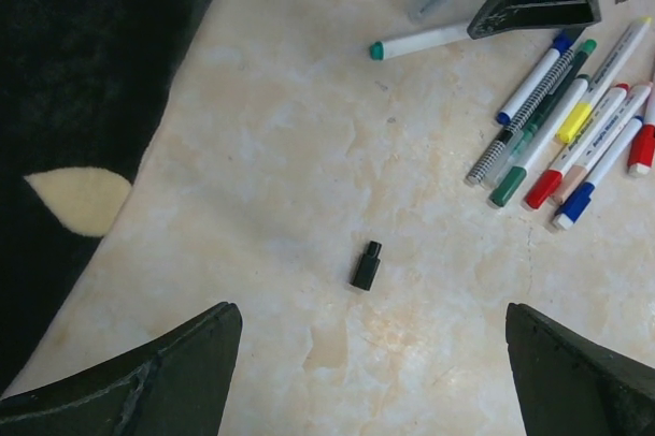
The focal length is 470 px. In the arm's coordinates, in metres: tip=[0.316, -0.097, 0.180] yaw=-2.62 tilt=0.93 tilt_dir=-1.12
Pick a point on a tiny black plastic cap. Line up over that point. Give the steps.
Tiny black plastic cap: pixel (368, 265)
Spot straight below the gripper: (346, 299)
Error right in the picture: about 0.013 m
Error up in the picture: about 0.023 m
Picture right, in the arm's axes = (cos(yaw), sin(yaw)) = (cos(-2.62), sin(-2.62)) = (-0.867, -0.498)
Picture up, in the arm's axes = (-sin(yaw), cos(yaw)) = (0.498, -0.867)
Move = error right * picture right + error up * picture up = 0.013 * (-0.867, -0.498) + 0.023 * (0.498, -0.867) = (0.000, -0.026) m
New position = tip + move = (0.316, -0.097) + (0.000, -0.026) = (0.316, -0.123) m
Distance to move = sqrt(0.000^2 + (-0.026)^2) = 0.026 m
Already lined up (within 0.02 m)? 0.026 >= 0.02, so no
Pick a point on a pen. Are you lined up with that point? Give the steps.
Pen: pixel (580, 199)
Spot straight below the gripper: (346, 299)
Error right in the picture: about 0.171 m
Error up in the picture: about 0.073 m
Picture right, in the arm's axes = (cos(yaw), sin(yaw)) = (cos(-2.62), sin(-2.62)) = (-0.867, -0.498)
Picture up, in the arm's axes = (-sin(yaw), cos(yaw)) = (0.498, -0.867)
Move = error right * picture right + error up * picture up = 0.171 * (-0.867, -0.498) + 0.073 * (0.498, -0.867) = (-0.112, -0.148) m
New position = tip + move = (0.316, -0.097) + (-0.112, -0.148) = (0.204, -0.245) m
Distance to move = sqrt((-0.112)^2 + (-0.148)^2) = 0.186 m
Lined up (within 0.02 m)? 0.186 >= 0.02, so no
